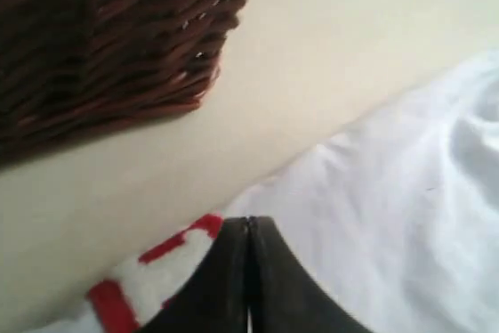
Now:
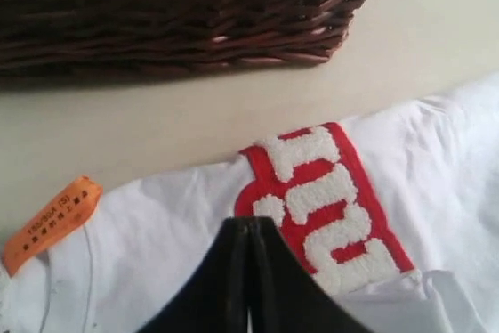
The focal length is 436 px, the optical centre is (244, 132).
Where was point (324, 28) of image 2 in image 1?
[185, 73]
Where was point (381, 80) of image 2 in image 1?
[268, 119]
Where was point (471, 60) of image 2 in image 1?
[371, 73]
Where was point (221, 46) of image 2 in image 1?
[34, 129]
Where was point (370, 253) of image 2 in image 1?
out of view
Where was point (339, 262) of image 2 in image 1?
out of view
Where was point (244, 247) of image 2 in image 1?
on the gripper
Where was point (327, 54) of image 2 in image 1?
[197, 100]
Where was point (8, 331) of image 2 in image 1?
out of view
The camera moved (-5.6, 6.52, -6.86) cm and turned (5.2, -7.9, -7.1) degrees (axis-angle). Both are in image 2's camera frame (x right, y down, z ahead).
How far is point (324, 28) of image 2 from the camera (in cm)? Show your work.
Match in image 1: (185, 73)
Lens distortion: small
Corrected for the turn = (185, 73) rotated by (-5.2, 7.9, 7.1) degrees = (251, 110)
Parallax in y = 110 - 28 = 82 px
Pixels from centre = 110 - 132 = -22 px
Depth = (focal length * move down - pixels from centre * move ahead) / parallax = (436 * 6.52 - (-22) * (-6.86)) / 82 = (2842.72 - 150.92) / 82 = 2691.8 / 82 = 32.8 cm
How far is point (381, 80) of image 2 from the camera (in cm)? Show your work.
Match in image 1: (268, 119)
Lens distortion: small
Corrected for the turn = (268, 119) rotated by (-5.2, 7.9, 7.1) degrees = (328, 166)
Parallax in y = 166 - 80 = 86 px
Pixels from centre = 166 - 132 = 34 px
Depth = (focal length * move down - pixels from centre * move ahead) / parallax = (436 * 6.52 - 34 * (-6.86)) / 86 = (2842.72 - (-233.24)) / 86 = 3075.96 / 86 = 35.8 cm
